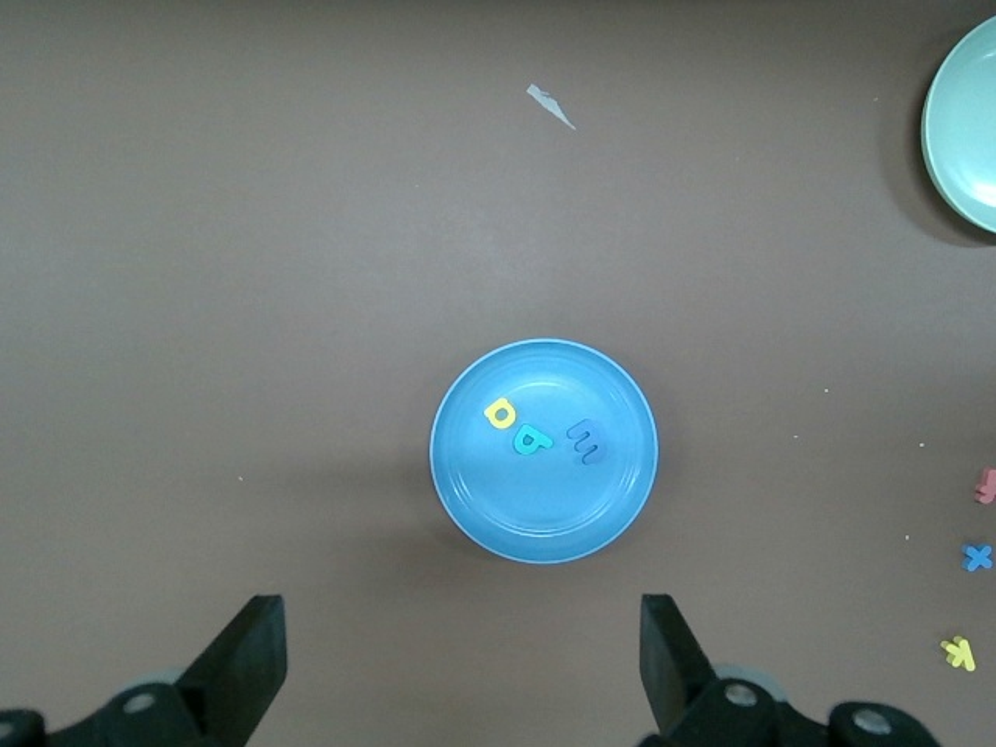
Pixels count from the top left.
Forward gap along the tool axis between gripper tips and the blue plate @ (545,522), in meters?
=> 0.371 meters.
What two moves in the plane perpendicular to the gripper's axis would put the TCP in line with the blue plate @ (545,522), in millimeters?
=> Right 48 millimeters, down 98 millimeters.
